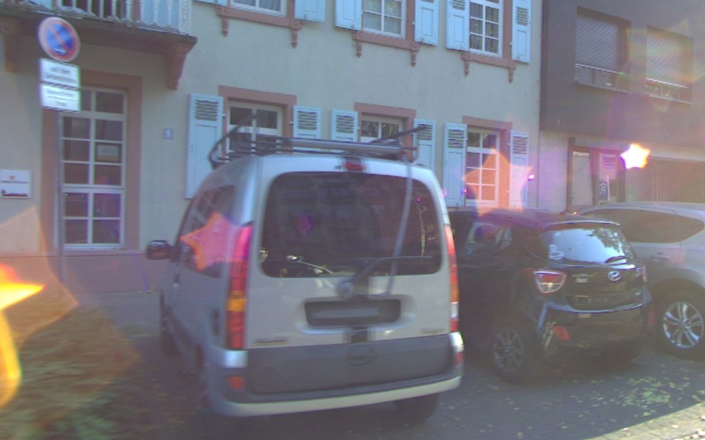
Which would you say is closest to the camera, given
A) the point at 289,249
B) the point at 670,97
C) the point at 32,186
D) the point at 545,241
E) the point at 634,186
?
the point at 289,249

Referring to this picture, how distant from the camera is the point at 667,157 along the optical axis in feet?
58.1

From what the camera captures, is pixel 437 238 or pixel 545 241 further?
pixel 545 241

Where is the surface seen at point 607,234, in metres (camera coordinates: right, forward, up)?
(2.49, 5.66, -0.13)

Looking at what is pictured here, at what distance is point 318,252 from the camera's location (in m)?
3.45

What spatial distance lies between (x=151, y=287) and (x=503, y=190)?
24.0ft

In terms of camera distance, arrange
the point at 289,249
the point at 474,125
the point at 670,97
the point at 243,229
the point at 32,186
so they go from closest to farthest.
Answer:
the point at 243,229 < the point at 289,249 < the point at 32,186 < the point at 474,125 < the point at 670,97

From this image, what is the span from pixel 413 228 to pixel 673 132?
1382cm

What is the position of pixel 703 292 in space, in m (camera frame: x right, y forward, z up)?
(3.61, 5.92, -0.71)

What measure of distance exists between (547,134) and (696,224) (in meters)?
7.53

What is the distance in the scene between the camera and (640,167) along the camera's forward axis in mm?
19049

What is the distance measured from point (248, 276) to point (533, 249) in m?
2.69

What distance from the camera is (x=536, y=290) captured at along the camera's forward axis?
16.5 feet

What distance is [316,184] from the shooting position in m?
3.62

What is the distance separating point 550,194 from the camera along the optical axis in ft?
43.6

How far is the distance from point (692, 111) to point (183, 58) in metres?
13.1

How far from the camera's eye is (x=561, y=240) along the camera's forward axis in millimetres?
5799

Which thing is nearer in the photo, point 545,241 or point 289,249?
point 289,249

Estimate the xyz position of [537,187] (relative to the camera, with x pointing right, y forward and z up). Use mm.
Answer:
(4172, 13090, 698)

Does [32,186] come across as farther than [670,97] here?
No

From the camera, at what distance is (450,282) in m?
3.90

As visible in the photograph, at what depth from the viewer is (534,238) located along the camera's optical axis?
530cm

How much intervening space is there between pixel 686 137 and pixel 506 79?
6.24 metres
